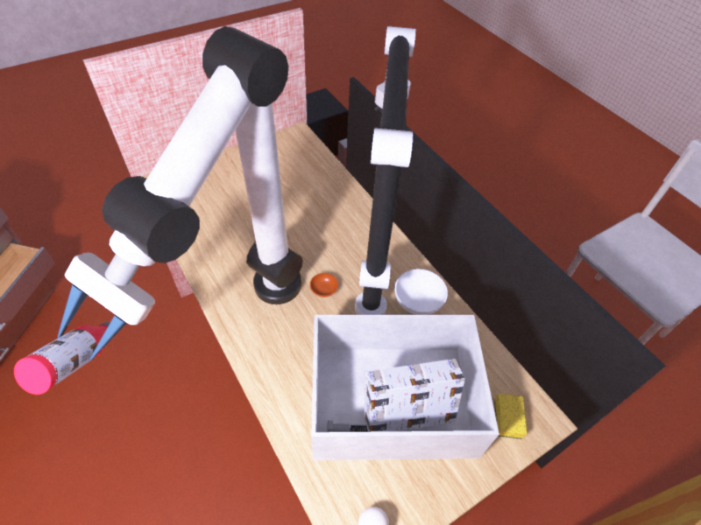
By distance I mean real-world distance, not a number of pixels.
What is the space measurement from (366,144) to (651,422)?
1.648 metres

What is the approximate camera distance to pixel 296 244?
1578 mm

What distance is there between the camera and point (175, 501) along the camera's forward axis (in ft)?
5.844

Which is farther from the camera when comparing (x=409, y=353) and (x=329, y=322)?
(x=409, y=353)

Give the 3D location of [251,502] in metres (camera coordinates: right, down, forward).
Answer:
(-0.361, 0.873, 1.789)

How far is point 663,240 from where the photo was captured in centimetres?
204.3

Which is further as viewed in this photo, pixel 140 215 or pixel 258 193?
pixel 258 193

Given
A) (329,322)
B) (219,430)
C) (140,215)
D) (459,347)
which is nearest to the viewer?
(140,215)

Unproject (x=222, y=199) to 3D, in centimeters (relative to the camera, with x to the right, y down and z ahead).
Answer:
(-44.0, -21.8, 169.0)

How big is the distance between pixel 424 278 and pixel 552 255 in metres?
1.375

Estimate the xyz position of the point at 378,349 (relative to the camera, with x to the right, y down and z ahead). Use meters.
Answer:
(0.076, 0.240, 1.355)

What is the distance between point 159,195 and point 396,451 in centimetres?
75.6

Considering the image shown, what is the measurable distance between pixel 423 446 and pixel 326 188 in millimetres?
960

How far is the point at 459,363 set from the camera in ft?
4.392

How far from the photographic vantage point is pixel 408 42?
1.290m

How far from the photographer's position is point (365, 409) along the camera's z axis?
1185 millimetres

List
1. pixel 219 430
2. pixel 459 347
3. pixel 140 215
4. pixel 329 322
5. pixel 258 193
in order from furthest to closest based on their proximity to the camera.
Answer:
1. pixel 219 430
2. pixel 459 347
3. pixel 329 322
4. pixel 258 193
5. pixel 140 215

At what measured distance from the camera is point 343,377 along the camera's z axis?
1.300 metres

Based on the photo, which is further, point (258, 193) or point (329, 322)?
point (329, 322)

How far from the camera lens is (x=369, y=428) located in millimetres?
1162

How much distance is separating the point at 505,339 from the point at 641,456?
0.799 metres

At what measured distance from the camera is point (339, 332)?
127.8cm

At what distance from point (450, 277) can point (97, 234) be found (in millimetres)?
1810
